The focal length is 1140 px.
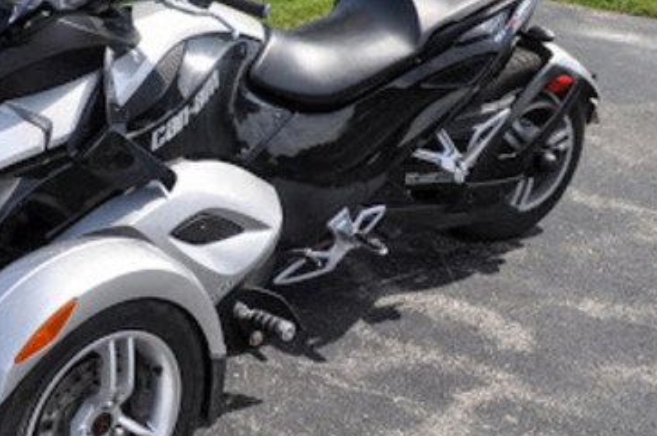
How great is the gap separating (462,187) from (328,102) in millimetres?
908

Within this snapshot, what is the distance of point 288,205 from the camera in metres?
3.84

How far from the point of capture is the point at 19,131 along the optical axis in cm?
296

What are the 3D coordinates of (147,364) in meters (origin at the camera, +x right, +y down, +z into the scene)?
(-0.50, 0.41, 3.14)

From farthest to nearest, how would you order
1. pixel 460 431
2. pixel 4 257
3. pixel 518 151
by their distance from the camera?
1. pixel 518 151
2. pixel 460 431
3. pixel 4 257

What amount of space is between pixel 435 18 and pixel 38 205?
172 cm

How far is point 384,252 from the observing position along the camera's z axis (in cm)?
415

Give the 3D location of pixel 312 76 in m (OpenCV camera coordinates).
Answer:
(-0.05, -0.47, 3.77)

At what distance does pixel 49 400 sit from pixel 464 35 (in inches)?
85.3

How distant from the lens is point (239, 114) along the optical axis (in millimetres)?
3661

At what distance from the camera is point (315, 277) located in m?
4.13

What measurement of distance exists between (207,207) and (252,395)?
0.77 metres

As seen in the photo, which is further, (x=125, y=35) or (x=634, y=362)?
(x=634, y=362)

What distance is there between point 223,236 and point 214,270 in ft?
0.37

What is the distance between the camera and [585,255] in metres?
4.88

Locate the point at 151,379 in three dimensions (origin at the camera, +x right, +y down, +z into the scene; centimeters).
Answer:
(-49, 45, 316)

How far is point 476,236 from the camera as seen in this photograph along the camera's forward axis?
4902 millimetres

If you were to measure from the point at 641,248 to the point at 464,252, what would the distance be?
74cm

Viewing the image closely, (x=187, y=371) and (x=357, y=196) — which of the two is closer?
(x=187, y=371)

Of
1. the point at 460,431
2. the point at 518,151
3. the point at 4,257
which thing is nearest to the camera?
the point at 4,257

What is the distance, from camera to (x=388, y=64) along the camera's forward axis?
13.0 feet

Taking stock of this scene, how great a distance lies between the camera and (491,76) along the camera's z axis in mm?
4518

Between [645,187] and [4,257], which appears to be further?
[645,187]
